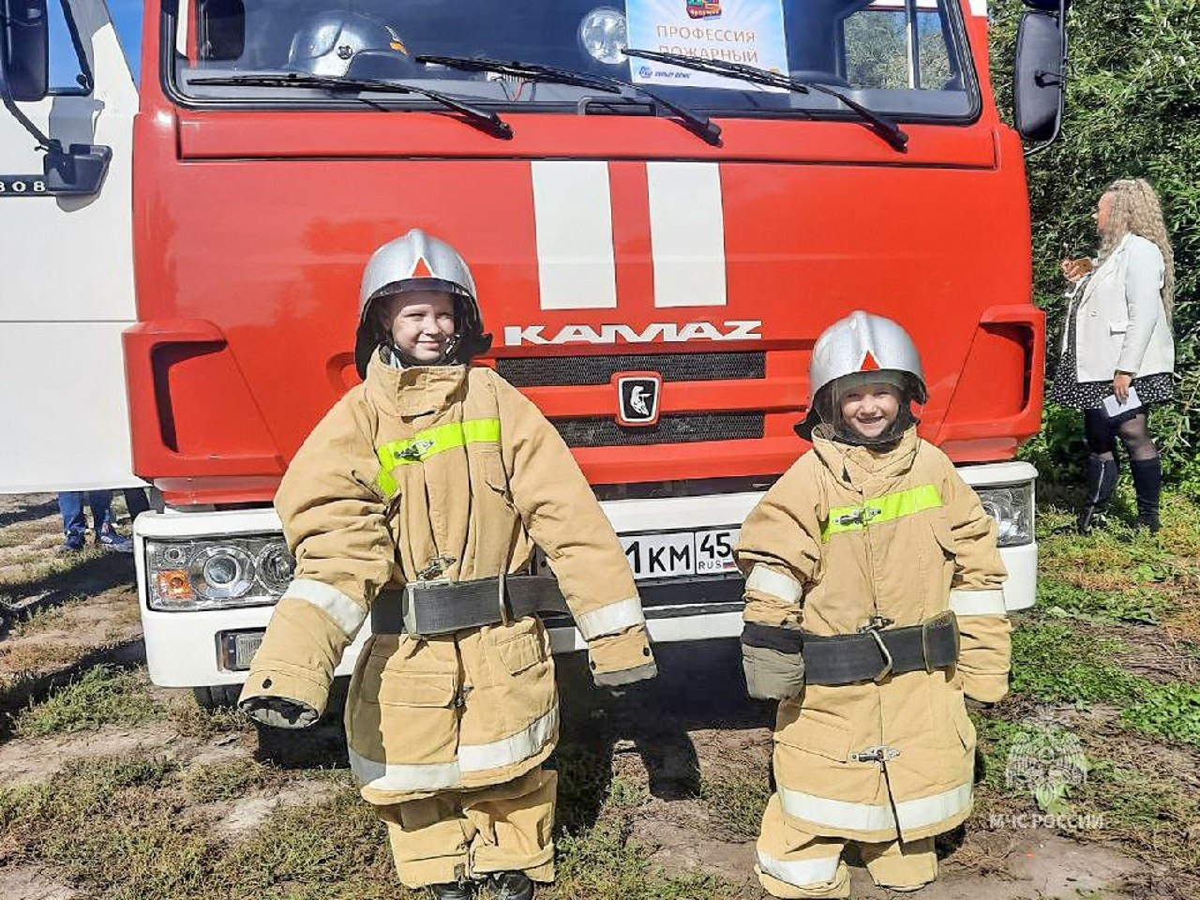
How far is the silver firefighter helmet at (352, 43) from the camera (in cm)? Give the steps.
Endpoints: (289, 44), (410, 56)
Real size ≈ 36.2 cm
Size in pixels = sqrt((410 - 289)^2 + (56 - 44)^2) = 122 px
Focal length ≈ 1030 px
Distance from the camera = focal length * real size / size in pixels = 1030 * 36.2 / 122 = 305.6 cm
